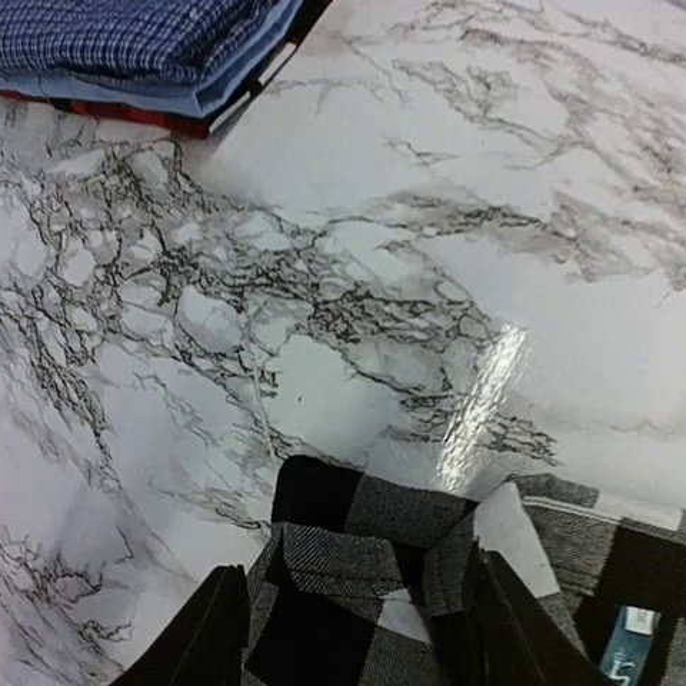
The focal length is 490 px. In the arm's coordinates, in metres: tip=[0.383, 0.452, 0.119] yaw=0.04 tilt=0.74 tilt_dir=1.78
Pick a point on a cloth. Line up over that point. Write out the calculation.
Cloth: at (102, 42)
Where the gripper would land: (371, 547)
Offset right in the image ≈ -0.108 m
Offset up in the image ≈ 0.202 m
Image right, in the arm's axes = (cos(yaw), sin(yaw)) = (cos(0.04), sin(0.04)) = (0.999, 0.040)
Image up, in the arm's axes = (-sin(yaw), cos(yaw)) = (-0.040, 0.999)
Move = offset right · image right + offset up · image up = -0.108 · (0.999, 0.040) + 0.202 · (-0.040, 0.999) = (-0.116, 0.197) m
Goal = tip + move = (0.383, 0.452) + (-0.116, 0.197) = (0.267, 0.649) m
Distance to move = √((-0.116)² + 0.197²) = 0.229 m
Lined up already (within 0.02 m)? 0.229 ≥ 0.02, so no
